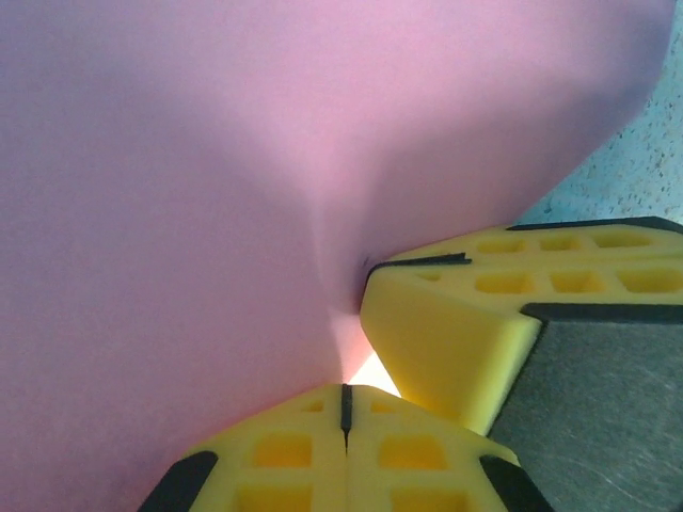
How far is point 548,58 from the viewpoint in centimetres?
11.1

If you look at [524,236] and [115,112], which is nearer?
[115,112]

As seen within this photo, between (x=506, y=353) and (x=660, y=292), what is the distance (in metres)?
0.032

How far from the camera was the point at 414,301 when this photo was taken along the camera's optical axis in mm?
79

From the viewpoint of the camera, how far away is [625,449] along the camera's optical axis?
63 mm

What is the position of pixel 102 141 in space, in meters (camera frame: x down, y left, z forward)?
(-0.017, 0.036, 0.062)

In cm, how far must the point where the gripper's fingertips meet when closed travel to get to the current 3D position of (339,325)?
1.9

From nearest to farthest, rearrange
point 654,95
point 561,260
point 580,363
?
1. point 580,363
2. point 561,260
3. point 654,95

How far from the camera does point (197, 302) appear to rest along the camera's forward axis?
0.078 meters

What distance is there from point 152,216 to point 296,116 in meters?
0.031

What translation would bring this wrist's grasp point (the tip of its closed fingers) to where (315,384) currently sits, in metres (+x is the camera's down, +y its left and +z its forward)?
(-0.002, 0.008, 0.009)

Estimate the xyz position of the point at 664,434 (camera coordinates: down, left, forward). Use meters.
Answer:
(0.026, -0.048, 0.061)

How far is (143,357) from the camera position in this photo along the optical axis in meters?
0.076

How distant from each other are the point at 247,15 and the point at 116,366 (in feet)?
0.210

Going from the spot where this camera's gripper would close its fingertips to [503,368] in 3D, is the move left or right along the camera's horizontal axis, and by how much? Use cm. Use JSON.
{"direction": "right", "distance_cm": 2.4}

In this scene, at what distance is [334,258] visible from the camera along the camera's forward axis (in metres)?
0.091

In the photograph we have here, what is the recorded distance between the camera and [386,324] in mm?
88

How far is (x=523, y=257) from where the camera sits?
8.6 cm

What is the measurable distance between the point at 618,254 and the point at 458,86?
5.0cm

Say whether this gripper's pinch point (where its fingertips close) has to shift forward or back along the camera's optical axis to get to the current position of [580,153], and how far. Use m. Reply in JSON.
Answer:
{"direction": "forward", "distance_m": 0.039}

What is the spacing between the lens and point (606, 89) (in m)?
0.128

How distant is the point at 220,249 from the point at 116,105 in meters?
0.029

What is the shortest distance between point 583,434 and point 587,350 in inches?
0.59

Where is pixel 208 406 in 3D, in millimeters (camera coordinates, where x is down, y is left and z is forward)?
(32, 28, 87)

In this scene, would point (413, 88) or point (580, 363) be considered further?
point (413, 88)

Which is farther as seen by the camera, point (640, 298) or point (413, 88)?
point (413, 88)

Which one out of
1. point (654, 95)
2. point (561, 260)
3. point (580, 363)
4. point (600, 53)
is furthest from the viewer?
point (654, 95)
